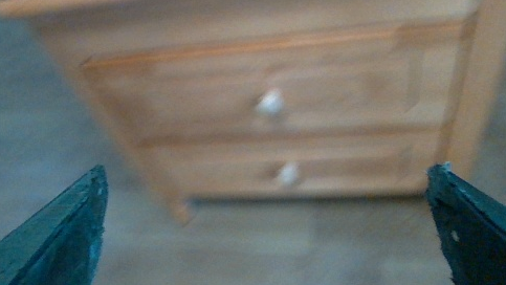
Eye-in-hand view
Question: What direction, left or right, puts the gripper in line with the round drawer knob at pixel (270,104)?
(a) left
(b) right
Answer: b

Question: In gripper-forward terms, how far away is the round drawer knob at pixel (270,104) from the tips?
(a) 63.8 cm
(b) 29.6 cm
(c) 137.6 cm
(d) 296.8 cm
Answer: b

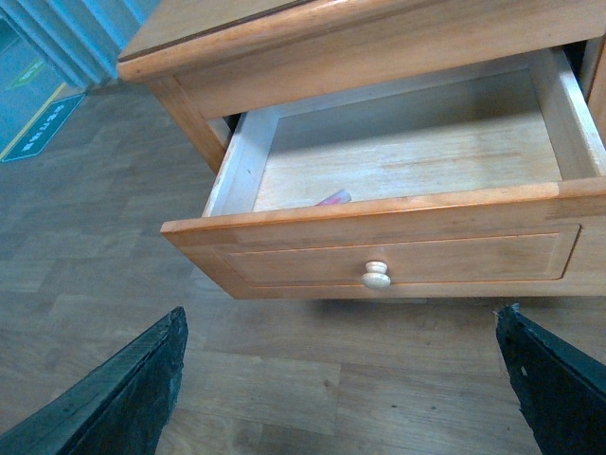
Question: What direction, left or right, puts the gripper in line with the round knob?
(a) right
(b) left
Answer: a

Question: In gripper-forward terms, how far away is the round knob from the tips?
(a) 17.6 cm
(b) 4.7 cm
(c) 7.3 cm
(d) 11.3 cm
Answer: a

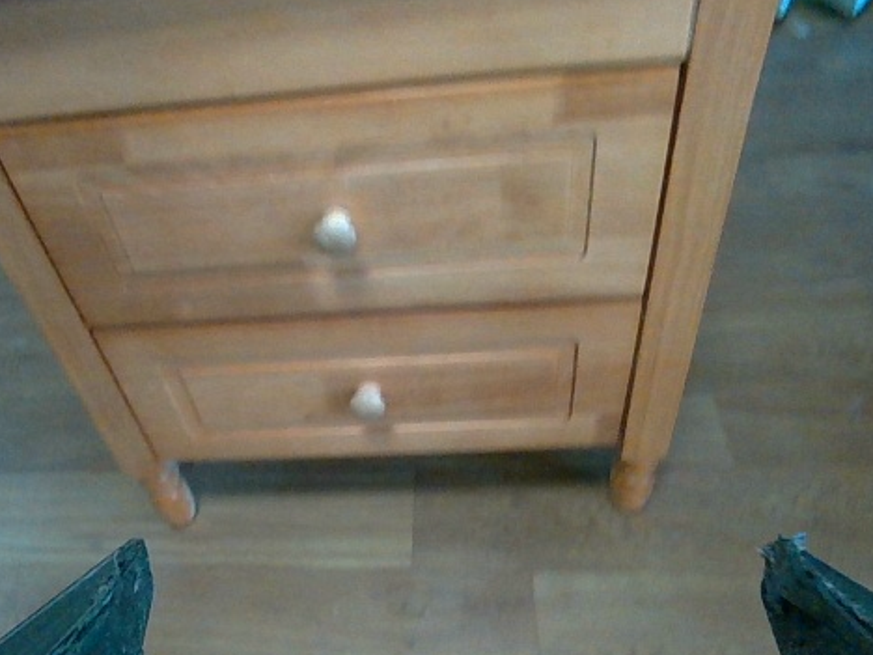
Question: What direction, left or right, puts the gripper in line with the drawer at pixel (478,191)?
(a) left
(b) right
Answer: b

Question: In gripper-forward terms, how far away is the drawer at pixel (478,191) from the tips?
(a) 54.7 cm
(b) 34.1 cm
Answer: b

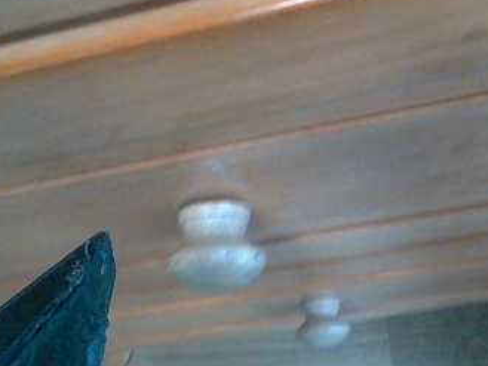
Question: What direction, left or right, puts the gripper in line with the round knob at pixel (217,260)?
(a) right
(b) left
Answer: b

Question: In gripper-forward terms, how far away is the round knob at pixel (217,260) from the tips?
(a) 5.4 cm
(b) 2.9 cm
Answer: b

